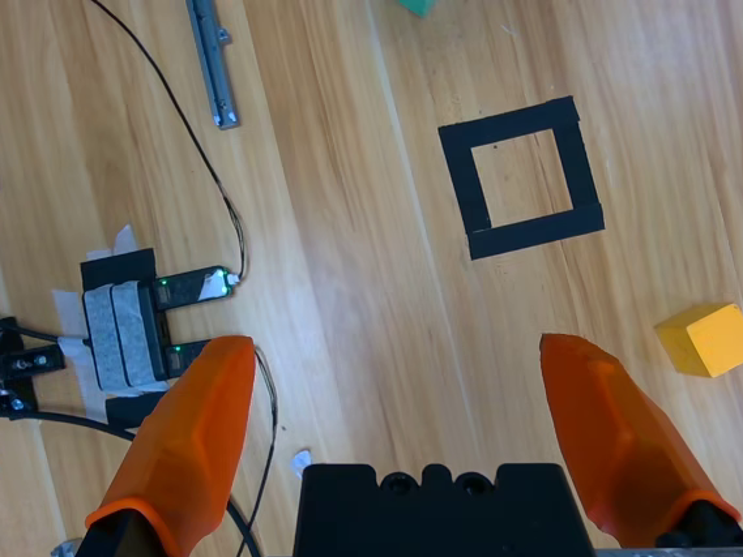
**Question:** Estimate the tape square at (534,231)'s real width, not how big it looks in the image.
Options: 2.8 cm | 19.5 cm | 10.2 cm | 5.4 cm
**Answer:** 10.2 cm

